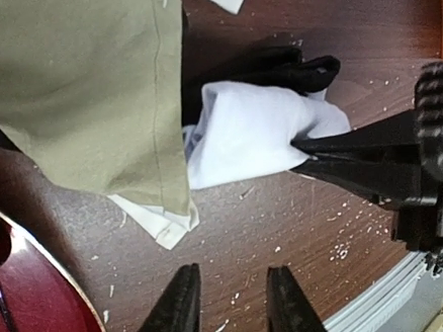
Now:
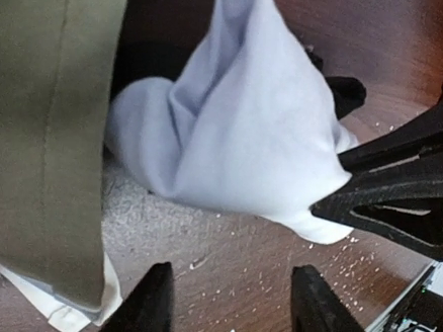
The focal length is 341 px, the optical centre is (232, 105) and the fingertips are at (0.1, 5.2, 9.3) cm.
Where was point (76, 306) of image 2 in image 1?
[176, 217]
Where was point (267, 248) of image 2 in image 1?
[294, 182]
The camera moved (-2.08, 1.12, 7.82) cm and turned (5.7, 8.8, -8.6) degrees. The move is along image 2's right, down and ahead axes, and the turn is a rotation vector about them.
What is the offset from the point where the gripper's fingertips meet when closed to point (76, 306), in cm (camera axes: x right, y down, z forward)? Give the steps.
Match in image 1: (176, 217)
Lens distortion: too large to triangulate
Depth by eye ≈ 7.7 cm
Right of the camera ≈ -4.3 cm
Down from the camera ≈ 5.6 cm
Offset = (right, down, depth) − fingertips = (-4.3, 5.6, 7.7) − (0.1, 5.2, 9.3) = (-4.4, 0.4, -1.6) cm
If I closed now, would that point be between the fingertips? maybe
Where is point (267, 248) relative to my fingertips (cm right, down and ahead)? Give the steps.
Match in image 1: (294, 182)
Lens distortion: significant, but it mostly cancels in the depth
Corrected for the turn = (294, 182) rotated by (-5.7, -8.8, 8.6) degrees = (227, 222)
Parallax in x = 227 − 267 = -40 px
Pixels from centre = 227 − 232 = -5 px
Depth = (focal length × move right − pixels from centre × move ahead) / parallax = (341 × (-2.08) − (-5) × 7.82) / (-40) = (-709.28 − (-39.1)) / (-40) = -670.18 / (-40) = 16.8 cm
Right of the camera ≈ 1.9 cm
Down from the camera ≈ 7.5 cm
Offset = (right, down, depth) − fingertips = (1.9, 7.5, 16.8) − (0.1, 5.2, 9.3) = (1.8, 2.3, 7.5) cm
If I closed now, would that point be between the fingertips? no
